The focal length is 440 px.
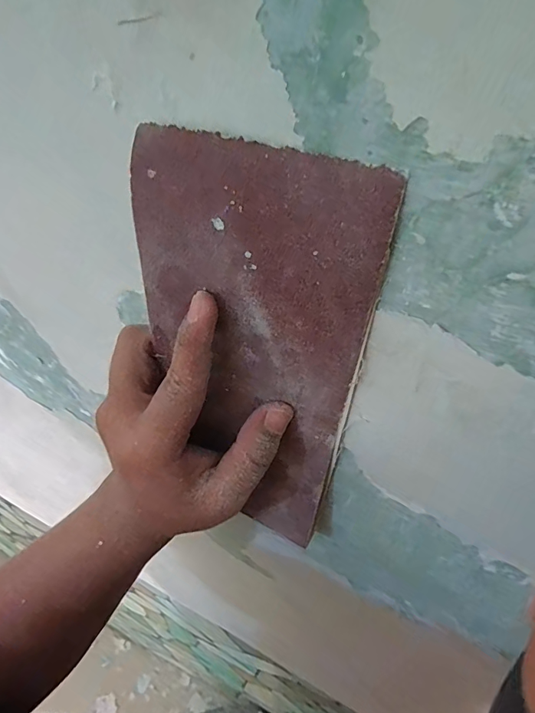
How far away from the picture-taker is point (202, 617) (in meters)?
0.827

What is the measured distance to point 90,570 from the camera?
0.931ft

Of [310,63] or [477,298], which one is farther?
[477,298]

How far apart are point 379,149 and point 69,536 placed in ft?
0.957

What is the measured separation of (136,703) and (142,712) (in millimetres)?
35

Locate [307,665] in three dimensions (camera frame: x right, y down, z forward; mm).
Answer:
(71, 544, 775)

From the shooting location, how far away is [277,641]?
0.790 meters

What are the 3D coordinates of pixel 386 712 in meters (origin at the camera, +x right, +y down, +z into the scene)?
(0.194, 0.581, 0.717)

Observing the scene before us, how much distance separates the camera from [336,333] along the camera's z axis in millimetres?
183

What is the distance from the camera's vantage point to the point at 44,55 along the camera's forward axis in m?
0.288

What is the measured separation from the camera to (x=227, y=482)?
0.742 feet

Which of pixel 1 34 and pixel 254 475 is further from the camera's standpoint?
pixel 1 34

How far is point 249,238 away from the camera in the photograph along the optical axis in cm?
16.4

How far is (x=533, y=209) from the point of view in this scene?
125 millimetres

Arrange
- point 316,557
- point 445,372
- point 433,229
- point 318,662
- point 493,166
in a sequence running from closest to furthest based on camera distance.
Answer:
point 493,166 → point 433,229 → point 445,372 → point 316,557 → point 318,662

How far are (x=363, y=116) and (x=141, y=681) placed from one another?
73.44 inches

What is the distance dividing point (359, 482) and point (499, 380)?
0.114 m

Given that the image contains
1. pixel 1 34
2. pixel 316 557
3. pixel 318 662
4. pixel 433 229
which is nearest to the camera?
pixel 433 229

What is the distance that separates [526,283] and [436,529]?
166 millimetres

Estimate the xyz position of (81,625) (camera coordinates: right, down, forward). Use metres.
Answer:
(-0.134, 0.194, 0.316)

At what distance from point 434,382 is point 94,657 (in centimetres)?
183.6

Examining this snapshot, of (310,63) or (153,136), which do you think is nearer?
(310,63)

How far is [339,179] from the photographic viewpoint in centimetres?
14.2
